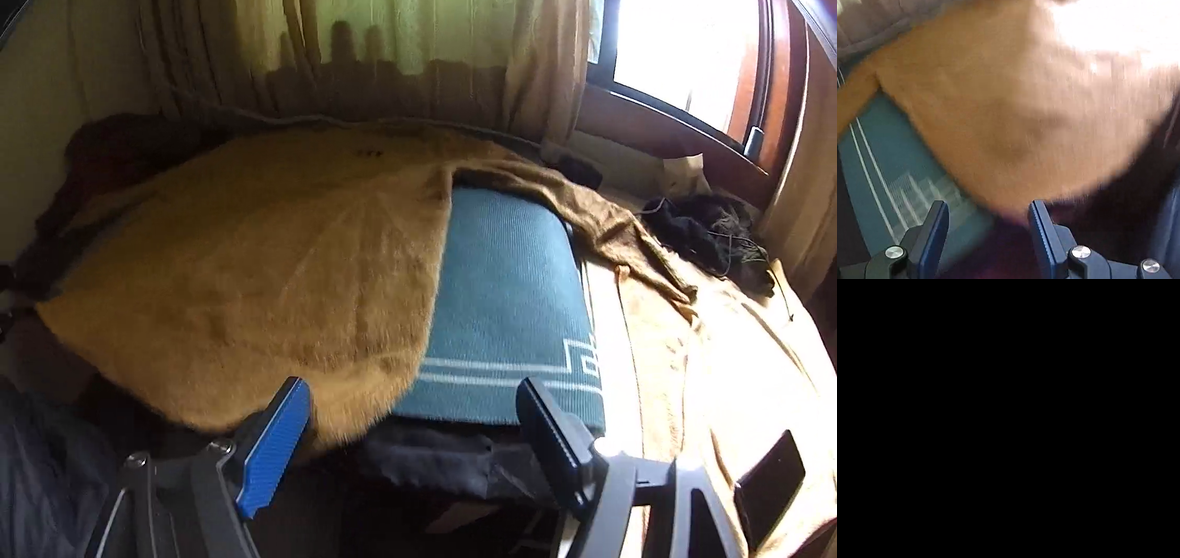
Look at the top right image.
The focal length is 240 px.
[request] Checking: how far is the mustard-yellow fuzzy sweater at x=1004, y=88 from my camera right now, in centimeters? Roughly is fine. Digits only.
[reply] 29
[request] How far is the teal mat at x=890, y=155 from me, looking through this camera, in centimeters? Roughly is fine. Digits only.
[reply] 26
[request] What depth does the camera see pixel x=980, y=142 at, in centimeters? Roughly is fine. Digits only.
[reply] 23
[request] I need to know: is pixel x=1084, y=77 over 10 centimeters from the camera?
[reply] Yes.
